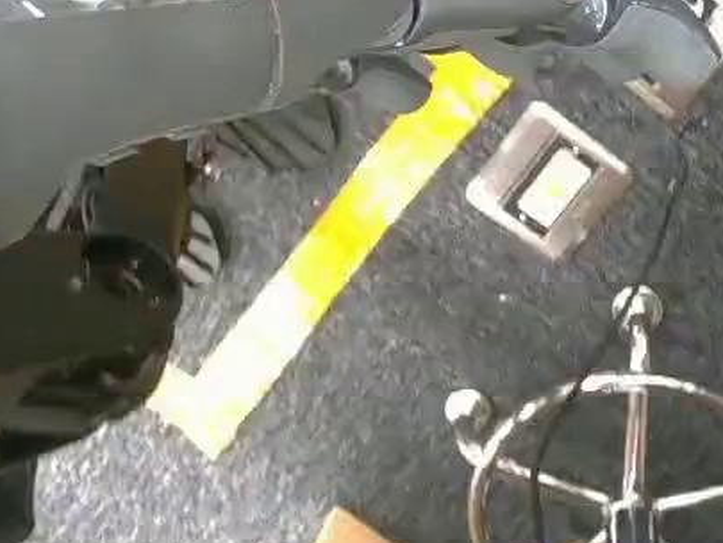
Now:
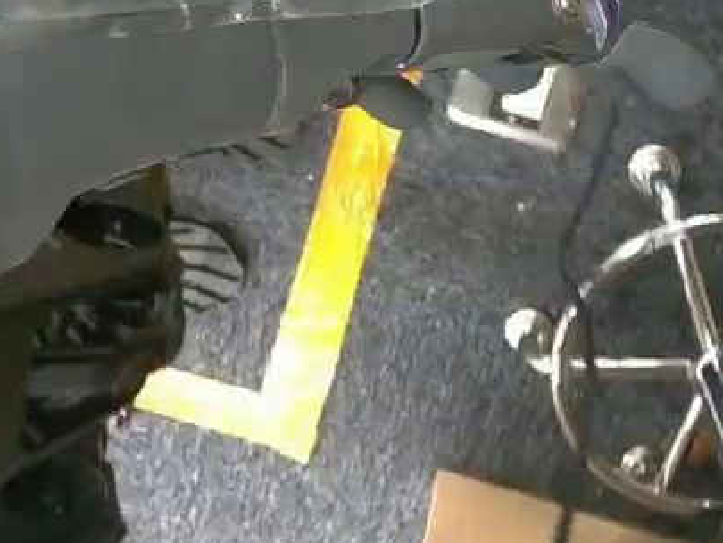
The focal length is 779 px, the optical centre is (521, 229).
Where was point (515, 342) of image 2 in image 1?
[451, 417]
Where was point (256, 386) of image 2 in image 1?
[191, 372]
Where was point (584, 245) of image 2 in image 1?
[547, 352]
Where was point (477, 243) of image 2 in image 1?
[448, 316]
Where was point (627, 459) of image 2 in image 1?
out of view
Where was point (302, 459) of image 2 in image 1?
[210, 454]
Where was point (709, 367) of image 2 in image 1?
[624, 512]
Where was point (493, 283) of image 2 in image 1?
[451, 357]
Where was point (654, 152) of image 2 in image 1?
[643, 295]
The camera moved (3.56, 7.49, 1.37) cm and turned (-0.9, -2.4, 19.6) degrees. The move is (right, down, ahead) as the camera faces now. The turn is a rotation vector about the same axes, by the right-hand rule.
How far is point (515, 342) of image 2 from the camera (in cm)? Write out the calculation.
In image 1: (451, 417)
Lens distortion: small
Without the rotation = (451, 417) rotated by (0.9, 2.4, -19.6) degrees = (548, 411)
Parallax in y = 411 - 342 = 69 px
Pixels from centre = 411 - 229 = 182 px
Depth = (focal length * move down - pixels from centre * move ahead) / parallax = (779 * 7.49 - 182 * 1.37) / 69 = (5834.71 - 249.34) / 69 = 5585.37 / 69 = 80.9 cm
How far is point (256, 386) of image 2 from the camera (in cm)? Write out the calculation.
In image 1: (191, 372)
Lens distortion: small
Without the rotation = (191, 372) rotated by (0.9, 2.4, -19.6) degrees = (293, 452)
Parallax in y = 452 - 386 = 66 px
Pixels from centre = 452 - 229 = 223 px
Depth = (focal length * move down - pixels from centre * move ahead) / parallax = (779 * 7.49 - 223 * 1.37) / 66 = (5834.71 - 305.51) / 66 = 5529.2 / 66 = 83.8 cm
